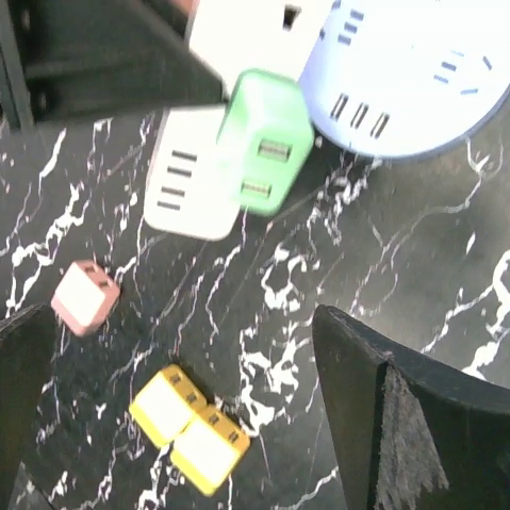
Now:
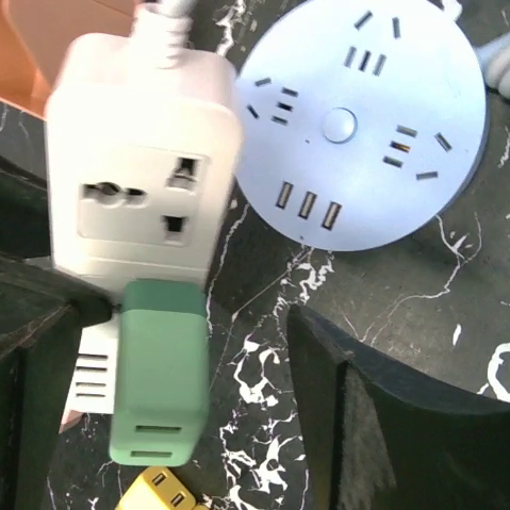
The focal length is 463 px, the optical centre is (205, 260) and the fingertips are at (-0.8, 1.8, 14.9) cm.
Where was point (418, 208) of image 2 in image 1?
[458, 119]
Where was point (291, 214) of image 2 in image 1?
[343, 123]
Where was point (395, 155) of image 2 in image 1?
[443, 74]
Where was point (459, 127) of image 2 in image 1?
[502, 50]
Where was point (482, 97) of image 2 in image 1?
out of view
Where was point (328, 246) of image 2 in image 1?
[372, 152]
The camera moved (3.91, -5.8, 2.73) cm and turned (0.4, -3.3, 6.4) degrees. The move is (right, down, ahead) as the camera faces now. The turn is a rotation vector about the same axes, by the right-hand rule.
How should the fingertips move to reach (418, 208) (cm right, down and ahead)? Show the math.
In image 1: (458, 119)
Lens distortion: small
Corrected for the turn = (458, 119) rotated by (-0.4, 3.3, -6.4) degrees = (475, 88)
Disparity in y = 88 - 208 = -120 px
Pixels from centre = 88 - 260 = -172 px
Depth = (focal length * move down - pixels from centre * move ahead) / disparity = (463 * (-5.8) - (-172) * 2.73) / (-120) = (-2685.4 - (-469.56)) / (-120) = -2215.84 / (-120) = 18.5 cm
Right of the camera = (x - centre x) * depth / focal length = (418 - 205) * 18.5 / 463 = 8.5 cm
Down from the camera = (y - centre y) * depth / focal length = (208 - 260) * 18.5 / 463 = -2.1 cm
From the fingertips = (right, down, depth) - fingertips = (8.5, -2.1, 18.5) - (-0.8, 1.8, 14.9) = (9.3, -3.9, 3.6) cm
If I closed now, would that point be between the fingertips? no
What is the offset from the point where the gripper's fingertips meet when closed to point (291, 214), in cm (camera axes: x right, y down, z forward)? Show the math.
In image 1: (343, 123)
Lens distortion: small
Corrected for the turn = (343, 123) rotated by (-0.4, 3.3, -6.4) degrees = (356, 108)
Disparity in y = 108 - 214 = -106 px
Pixels from centre = 108 - 260 = -152 px
Depth = (focal length * move down - pixels from centre * move ahead) / disparity = (463 * (-5.8) - (-152) * 2.73) / (-106) = (-2685.4 - (-414.96)) / (-106) = -2270.44 / (-106) = 21.4 cm
Right of the camera = (x - centre x) * depth / focal length = (291 - 205) * 21.4 / 463 = 4.0 cm
Down from the camera = (y - centre y) * depth / focal length = (214 - 260) * 21.4 / 463 = -2.1 cm
From the fingertips = (right, down, depth) - fingertips = (4.0, -2.1, 21.4) - (-0.8, 1.8, 14.9) = (4.8, -3.9, 6.5) cm
If I closed now, would that point be between the fingertips? no
